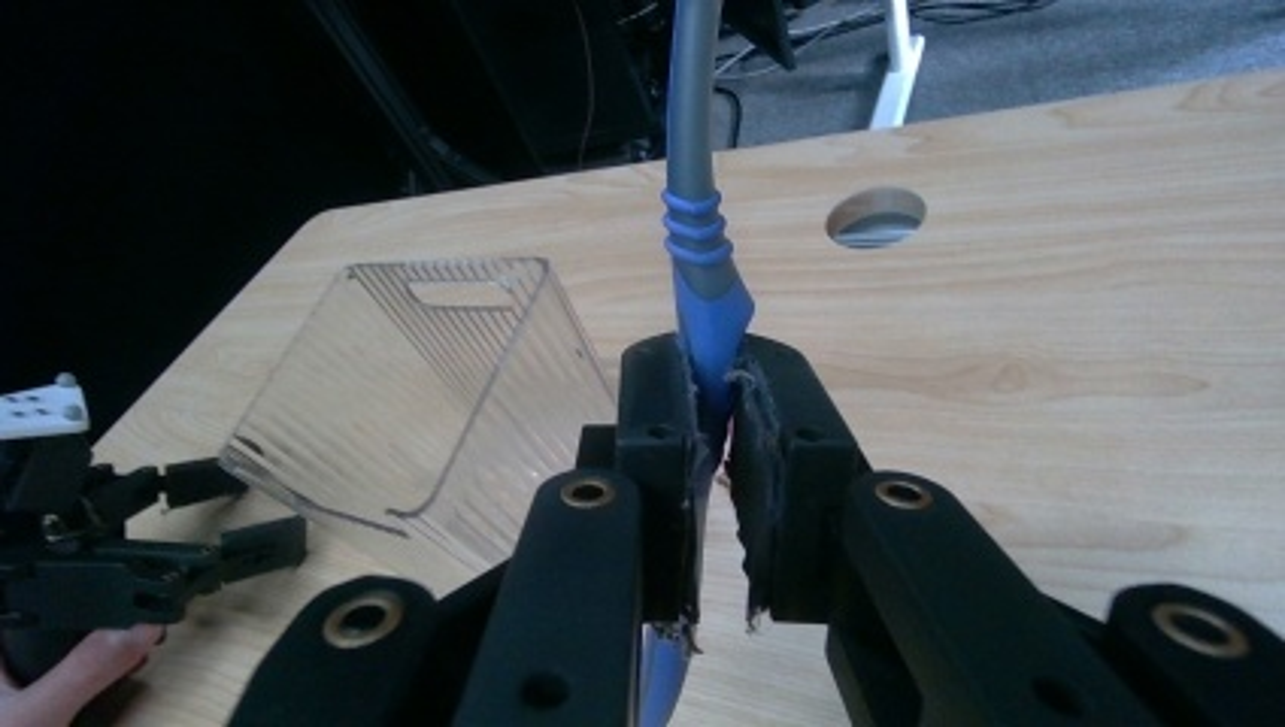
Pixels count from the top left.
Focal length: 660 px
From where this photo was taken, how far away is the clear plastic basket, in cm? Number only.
29.6
